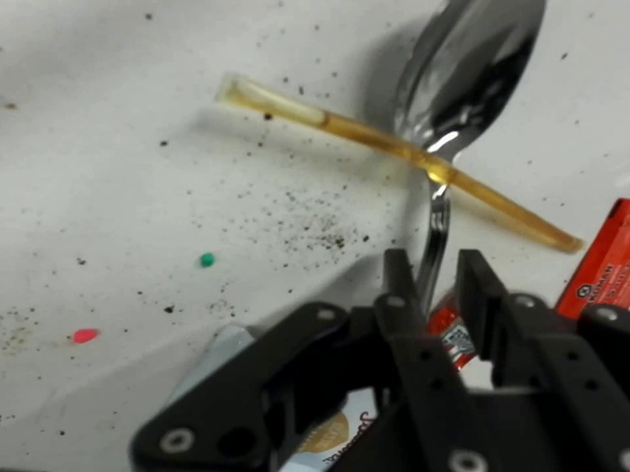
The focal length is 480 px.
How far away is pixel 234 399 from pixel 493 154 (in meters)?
0.12

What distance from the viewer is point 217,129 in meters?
0.14

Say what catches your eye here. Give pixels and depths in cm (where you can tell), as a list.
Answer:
- amber straw (342, 127): 14.4 cm
- metal spoon (479, 78): 12.8 cm
- red packet (455, 334): 20.1 cm
- white packet (342, 425)

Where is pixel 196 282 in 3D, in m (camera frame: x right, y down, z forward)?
(-0.040, 0.016, 0.165)

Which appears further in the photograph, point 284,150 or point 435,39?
point 284,150

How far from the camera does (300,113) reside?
0.459ft

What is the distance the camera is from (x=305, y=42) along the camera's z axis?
130 mm

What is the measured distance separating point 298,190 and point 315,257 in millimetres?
28

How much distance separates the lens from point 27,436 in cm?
18.6

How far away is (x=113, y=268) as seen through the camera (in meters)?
0.15

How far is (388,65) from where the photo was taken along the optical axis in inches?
5.43

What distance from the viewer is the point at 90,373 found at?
176 mm

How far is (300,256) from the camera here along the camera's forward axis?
6.67 inches

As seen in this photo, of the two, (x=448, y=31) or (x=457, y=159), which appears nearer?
(x=448, y=31)

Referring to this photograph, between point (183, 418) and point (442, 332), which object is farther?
point (442, 332)

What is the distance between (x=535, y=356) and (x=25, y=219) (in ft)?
0.45

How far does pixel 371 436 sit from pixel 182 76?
0.324 feet

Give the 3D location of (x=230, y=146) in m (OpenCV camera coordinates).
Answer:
(-0.024, -0.026, 0.141)
